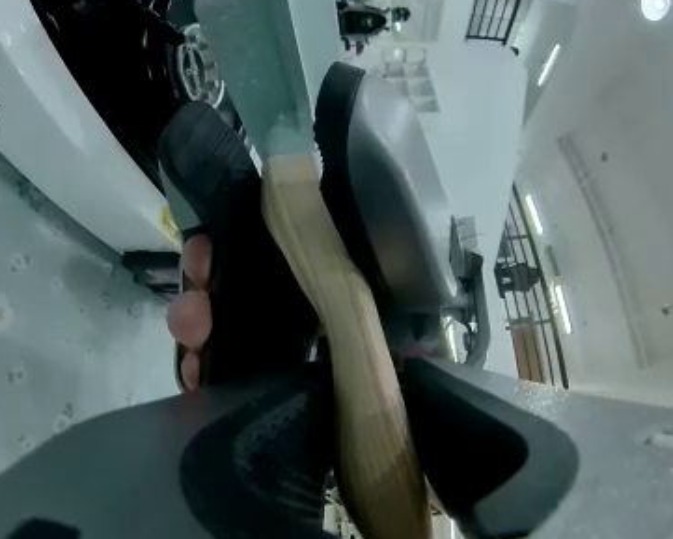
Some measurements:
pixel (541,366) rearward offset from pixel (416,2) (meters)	0.71
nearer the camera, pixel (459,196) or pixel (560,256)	pixel (459,196)
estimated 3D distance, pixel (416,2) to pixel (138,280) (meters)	4.76
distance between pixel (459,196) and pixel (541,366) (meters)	3.06
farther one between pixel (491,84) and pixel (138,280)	pixel (491,84)
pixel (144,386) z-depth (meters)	0.24
